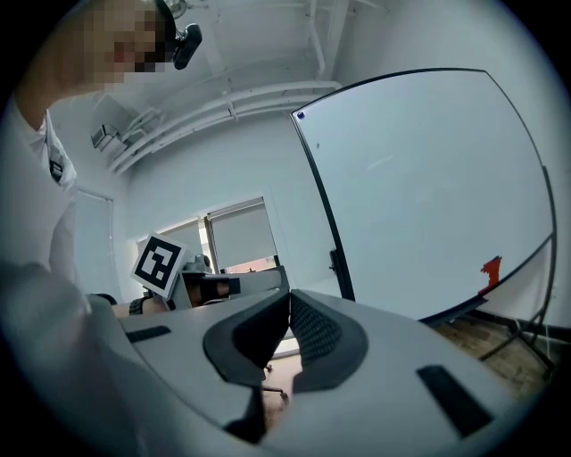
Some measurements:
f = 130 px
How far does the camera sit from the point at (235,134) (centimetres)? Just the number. 145.7
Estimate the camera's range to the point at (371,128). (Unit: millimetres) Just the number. 338
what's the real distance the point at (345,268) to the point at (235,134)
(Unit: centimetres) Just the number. 188.6
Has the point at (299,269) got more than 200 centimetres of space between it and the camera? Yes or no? no
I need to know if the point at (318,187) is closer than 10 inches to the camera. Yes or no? no
